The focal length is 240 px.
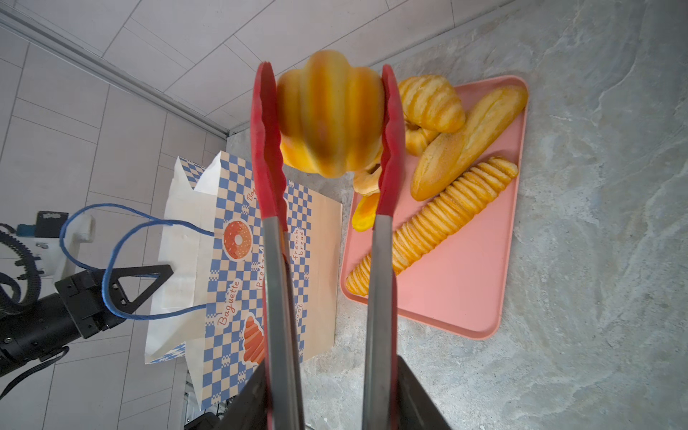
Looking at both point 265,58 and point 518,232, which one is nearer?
point 518,232

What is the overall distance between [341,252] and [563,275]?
34.6cm

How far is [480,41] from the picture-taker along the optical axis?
0.414 m

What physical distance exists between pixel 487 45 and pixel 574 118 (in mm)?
179

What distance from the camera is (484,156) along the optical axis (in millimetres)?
384

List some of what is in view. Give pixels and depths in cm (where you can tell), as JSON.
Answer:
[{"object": "blue cord handle", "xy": [107, 280]}, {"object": "ridged bun", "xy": [330, 111], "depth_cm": 10.5}]

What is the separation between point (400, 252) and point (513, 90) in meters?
0.272

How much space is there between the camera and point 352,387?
0.457m

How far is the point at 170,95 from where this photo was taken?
69.2cm

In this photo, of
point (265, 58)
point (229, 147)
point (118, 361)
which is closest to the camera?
point (265, 58)

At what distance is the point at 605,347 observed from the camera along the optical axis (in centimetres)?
28.8

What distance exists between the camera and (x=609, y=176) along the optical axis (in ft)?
1.001

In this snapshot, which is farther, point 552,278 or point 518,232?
point 518,232

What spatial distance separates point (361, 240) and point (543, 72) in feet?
1.222

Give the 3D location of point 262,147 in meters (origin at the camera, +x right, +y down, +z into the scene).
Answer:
(-0.029, -0.031, 0.098)

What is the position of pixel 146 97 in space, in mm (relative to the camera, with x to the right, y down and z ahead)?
(-513, -336, 662)

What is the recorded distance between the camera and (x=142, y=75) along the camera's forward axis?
2.036 feet

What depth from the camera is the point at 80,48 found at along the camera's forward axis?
0.548 metres
